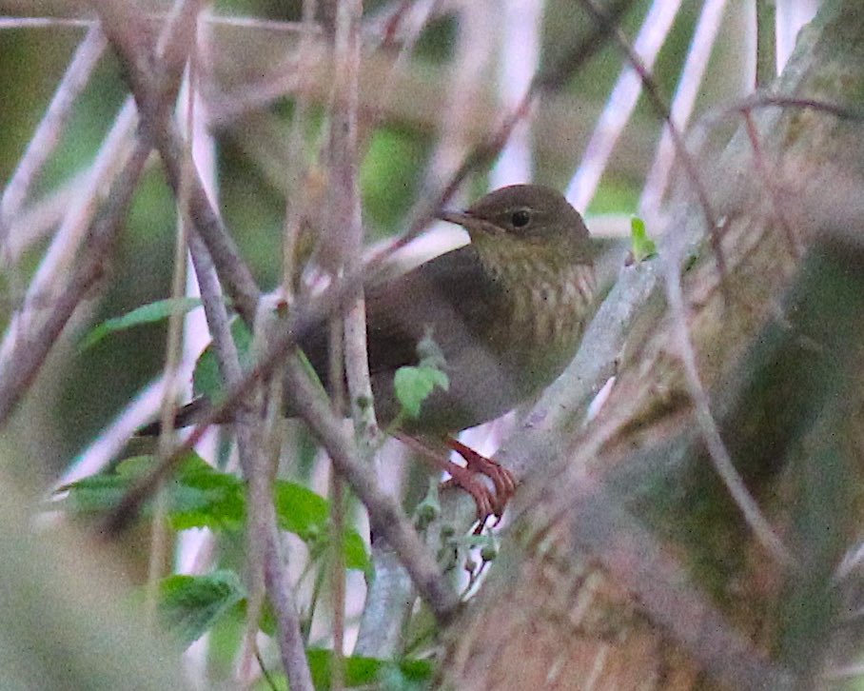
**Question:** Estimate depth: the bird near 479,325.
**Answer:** Approximately 17.6 inches

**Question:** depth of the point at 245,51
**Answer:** Approximately 10.4 inches

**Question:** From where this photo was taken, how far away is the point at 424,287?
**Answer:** Approximately 17.5 inches

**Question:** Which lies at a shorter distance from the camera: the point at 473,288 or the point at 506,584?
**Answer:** The point at 506,584

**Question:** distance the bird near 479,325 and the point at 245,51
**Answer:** Approximately 7.5 inches

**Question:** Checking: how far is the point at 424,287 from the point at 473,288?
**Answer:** Approximately 0.5 inches

